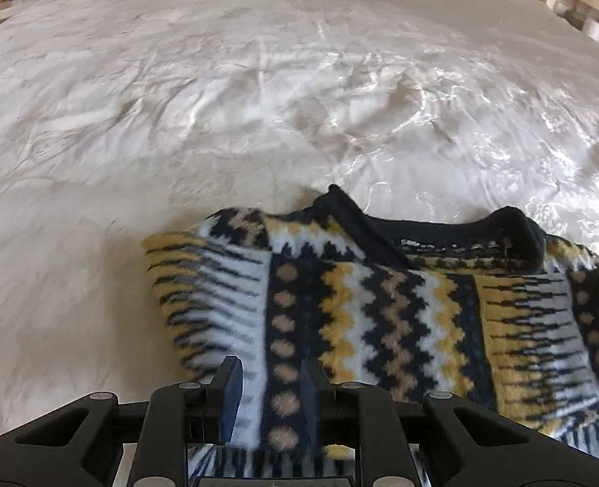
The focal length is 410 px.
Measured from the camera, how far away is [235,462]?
18.0 cm

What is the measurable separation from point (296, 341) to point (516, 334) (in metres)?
0.15

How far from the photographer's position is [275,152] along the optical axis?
356 mm

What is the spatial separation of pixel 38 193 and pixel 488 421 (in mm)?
347

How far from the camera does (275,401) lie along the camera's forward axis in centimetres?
19.9

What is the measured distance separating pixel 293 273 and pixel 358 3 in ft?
2.40

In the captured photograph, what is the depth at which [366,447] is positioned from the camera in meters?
0.07

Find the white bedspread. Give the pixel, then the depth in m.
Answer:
[168,128], 0.363 m

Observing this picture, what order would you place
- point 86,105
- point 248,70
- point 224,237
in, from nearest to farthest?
1. point 224,237
2. point 86,105
3. point 248,70

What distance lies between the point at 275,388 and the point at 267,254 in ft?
0.28

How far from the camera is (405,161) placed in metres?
0.37

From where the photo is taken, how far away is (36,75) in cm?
43.7

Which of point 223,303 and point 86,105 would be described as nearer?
point 223,303

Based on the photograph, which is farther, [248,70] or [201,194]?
[248,70]

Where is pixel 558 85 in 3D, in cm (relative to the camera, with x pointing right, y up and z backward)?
(50.3, 31.2, -62.2)

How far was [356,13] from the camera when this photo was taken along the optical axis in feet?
2.27

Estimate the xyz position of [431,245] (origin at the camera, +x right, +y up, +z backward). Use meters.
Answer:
(0.102, -0.001, -0.302)

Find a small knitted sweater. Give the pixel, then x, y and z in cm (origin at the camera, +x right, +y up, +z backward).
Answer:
(392, 308), at (5.8, -3.9, -24.3)

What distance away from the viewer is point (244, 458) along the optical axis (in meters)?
0.18
